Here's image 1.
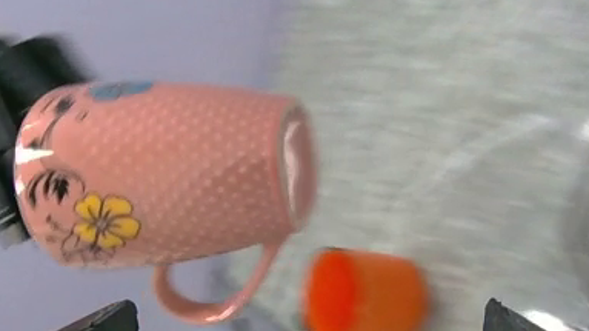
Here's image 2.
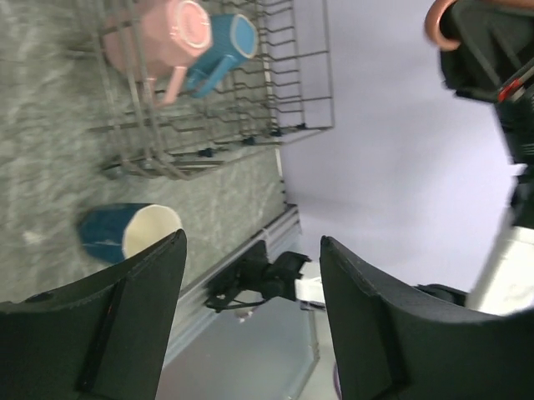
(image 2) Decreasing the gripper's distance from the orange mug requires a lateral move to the left.
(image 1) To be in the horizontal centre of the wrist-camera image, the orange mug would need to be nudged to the right.
